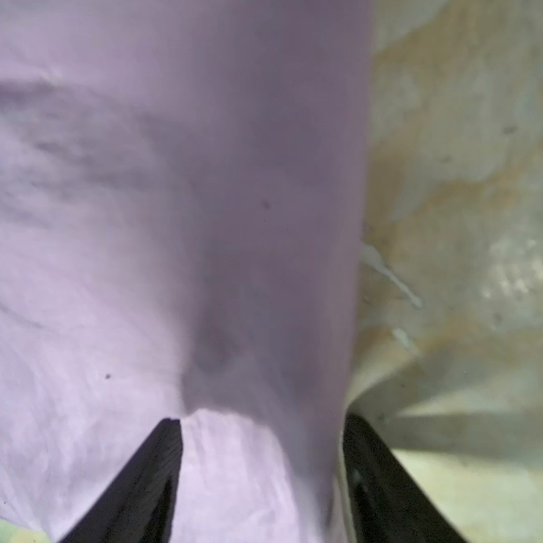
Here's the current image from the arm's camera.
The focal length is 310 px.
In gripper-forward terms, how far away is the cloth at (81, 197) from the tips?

1.6 centimetres

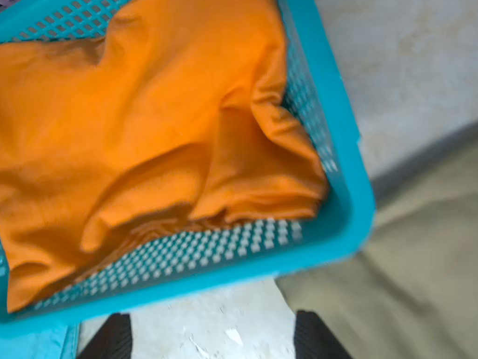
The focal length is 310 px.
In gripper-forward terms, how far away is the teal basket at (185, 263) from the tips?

11.0 centimetres

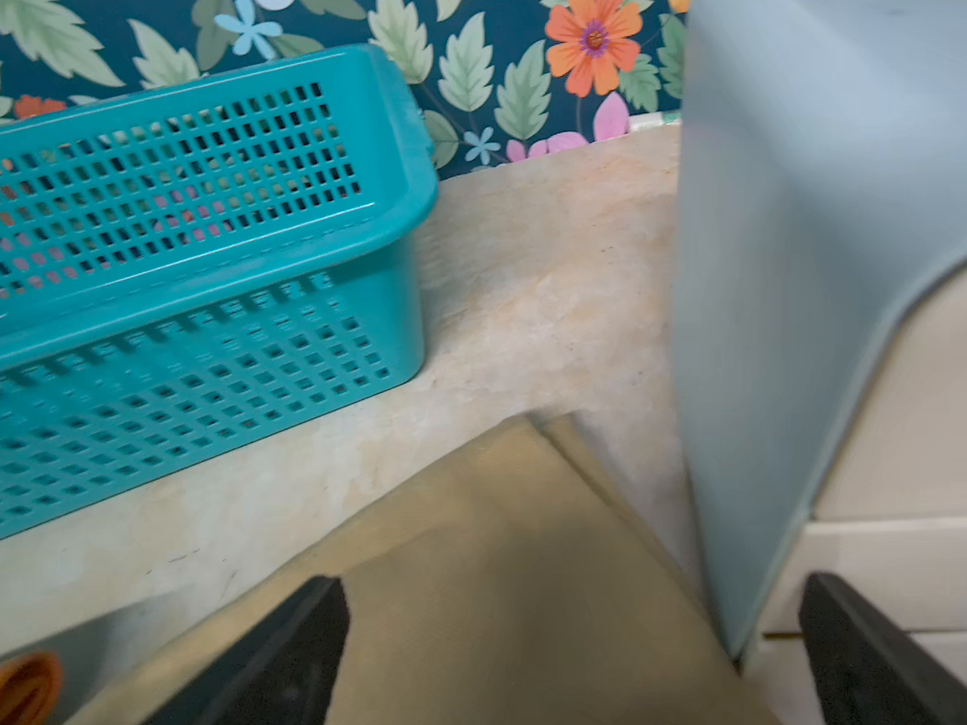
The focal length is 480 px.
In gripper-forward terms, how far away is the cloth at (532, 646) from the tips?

4.3 centimetres

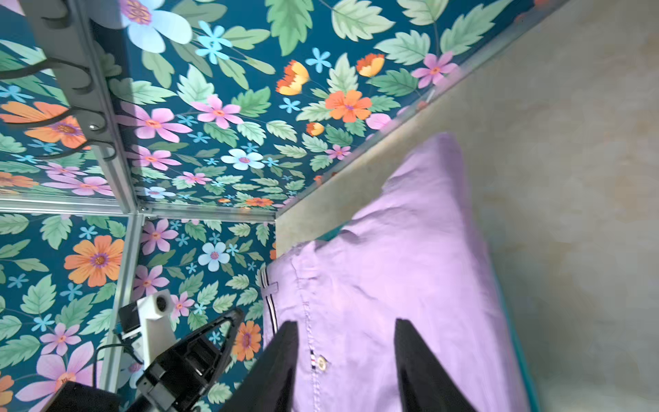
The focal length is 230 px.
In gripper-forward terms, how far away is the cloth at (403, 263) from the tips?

8.3 centimetres

